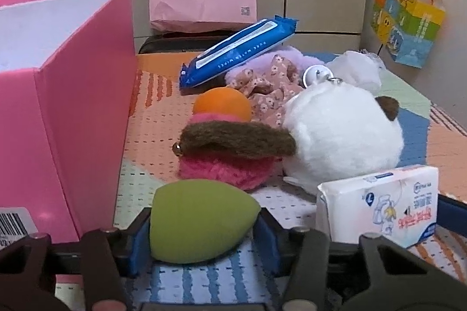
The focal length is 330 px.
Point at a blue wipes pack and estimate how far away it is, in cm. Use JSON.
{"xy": [264, 34], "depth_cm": 29.9}
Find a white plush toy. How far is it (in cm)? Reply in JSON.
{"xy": [347, 132], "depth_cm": 16.7}
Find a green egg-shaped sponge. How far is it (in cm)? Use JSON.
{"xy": [199, 219], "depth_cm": 14.0}
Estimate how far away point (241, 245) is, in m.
0.17
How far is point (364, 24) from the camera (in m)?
1.12
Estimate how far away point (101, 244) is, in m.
0.10
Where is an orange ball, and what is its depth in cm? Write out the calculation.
Pixel: (219, 101)
Edge pixels: (197, 98), (250, 106)
Apparent size = √((250 - 197)² + (106 - 98)²) = 54 px
Real size ≈ 4.2 cm
Depth = focal length × real size / apparent size = 330 × 4.2 / 54 = 25.7 cm
